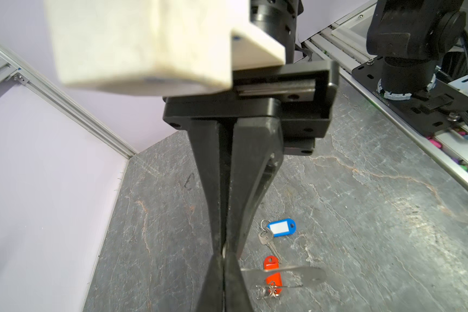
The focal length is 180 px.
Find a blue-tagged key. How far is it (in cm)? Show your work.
Location: (283, 227)
Edge pixels: (271, 230), (295, 224)
Apparent size = √((295 − 271)² + (230 − 224)²) = 25 px
Real size ≈ 3.9 cm
Distance from the camera = focal length × real size / apparent size = 180 × 3.9 / 25 = 28.1 cm
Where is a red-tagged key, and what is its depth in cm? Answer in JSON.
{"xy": [274, 280], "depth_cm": 26.3}
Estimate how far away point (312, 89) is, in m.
0.091
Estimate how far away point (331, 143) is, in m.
0.333
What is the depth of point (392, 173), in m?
0.263
